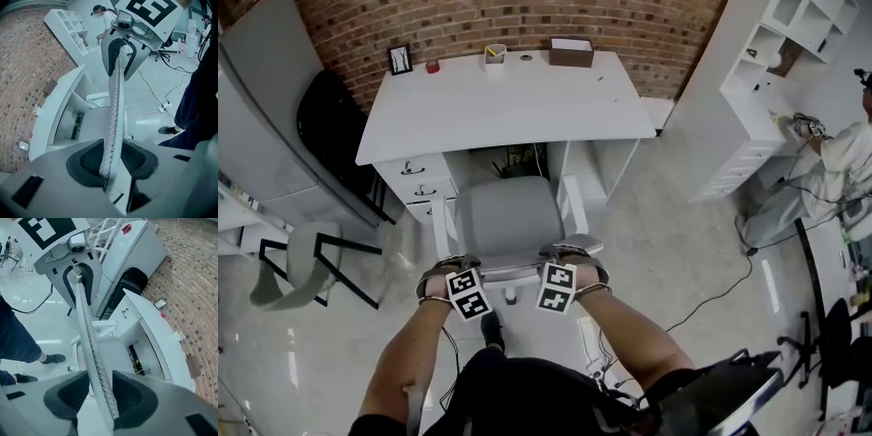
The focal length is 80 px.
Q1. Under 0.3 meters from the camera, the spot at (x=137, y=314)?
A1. No

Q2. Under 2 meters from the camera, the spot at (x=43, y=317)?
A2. Yes

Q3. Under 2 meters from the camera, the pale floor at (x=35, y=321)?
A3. Yes

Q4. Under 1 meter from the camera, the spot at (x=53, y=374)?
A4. Yes

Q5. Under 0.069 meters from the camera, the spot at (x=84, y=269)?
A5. No

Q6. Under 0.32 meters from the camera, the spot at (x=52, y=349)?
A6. No

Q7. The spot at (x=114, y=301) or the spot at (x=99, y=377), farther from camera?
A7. The spot at (x=114, y=301)

